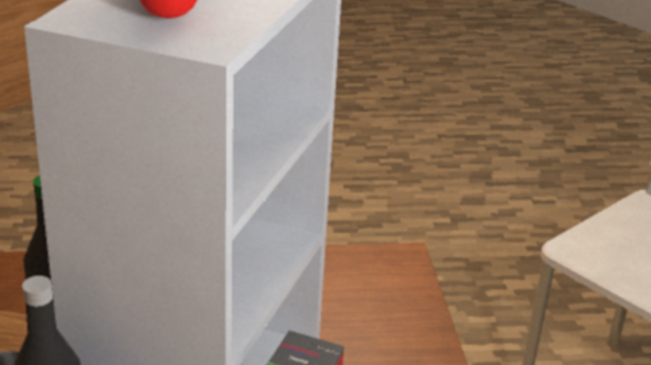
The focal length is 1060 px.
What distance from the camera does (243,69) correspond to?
130.6 cm

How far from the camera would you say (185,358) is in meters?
1.147

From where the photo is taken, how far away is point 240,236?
4.498 ft

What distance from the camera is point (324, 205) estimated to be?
1.361 m

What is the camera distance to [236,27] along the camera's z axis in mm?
1027

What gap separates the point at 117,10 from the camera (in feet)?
3.454

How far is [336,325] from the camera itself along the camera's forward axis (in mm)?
1541

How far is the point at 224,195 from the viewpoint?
102.0 centimetres

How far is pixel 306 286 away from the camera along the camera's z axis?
4.708ft
